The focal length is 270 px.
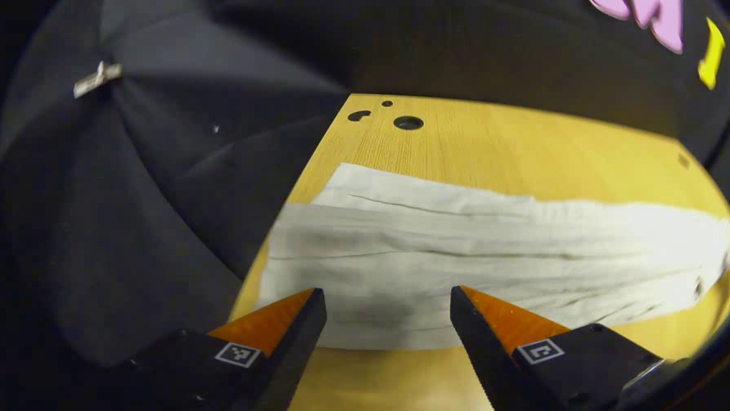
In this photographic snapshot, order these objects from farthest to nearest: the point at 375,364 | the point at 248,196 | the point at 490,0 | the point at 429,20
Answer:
the point at 248,196
the point at 429,20
the point at 490,0
the point at 375,364

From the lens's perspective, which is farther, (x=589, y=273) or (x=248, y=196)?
(x=248, y=196)

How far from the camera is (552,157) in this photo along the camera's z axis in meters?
0.364

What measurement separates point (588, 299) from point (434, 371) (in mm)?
164

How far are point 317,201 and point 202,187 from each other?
0.383m

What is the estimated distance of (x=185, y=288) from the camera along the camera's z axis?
1.388 ft

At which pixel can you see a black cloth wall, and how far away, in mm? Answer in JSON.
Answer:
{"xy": [205, 121], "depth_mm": 476}

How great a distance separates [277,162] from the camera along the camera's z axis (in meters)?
0.618

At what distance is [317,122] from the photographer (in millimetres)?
614

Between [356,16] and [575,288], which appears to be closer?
[575,288]

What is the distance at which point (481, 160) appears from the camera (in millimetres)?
362

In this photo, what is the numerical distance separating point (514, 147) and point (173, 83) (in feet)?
2.304

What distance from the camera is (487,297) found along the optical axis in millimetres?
119

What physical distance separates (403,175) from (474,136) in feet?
0.625

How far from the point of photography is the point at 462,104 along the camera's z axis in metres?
0.528

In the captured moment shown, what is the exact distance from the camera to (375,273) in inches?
8.82

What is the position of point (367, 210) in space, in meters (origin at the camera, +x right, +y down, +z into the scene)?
(0.002, 0.006, 0.286)

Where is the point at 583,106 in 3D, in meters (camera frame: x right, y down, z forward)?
(0.545, -0.262, 0.436)

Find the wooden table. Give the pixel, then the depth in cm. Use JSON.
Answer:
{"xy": [515, 146], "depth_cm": 39.4}
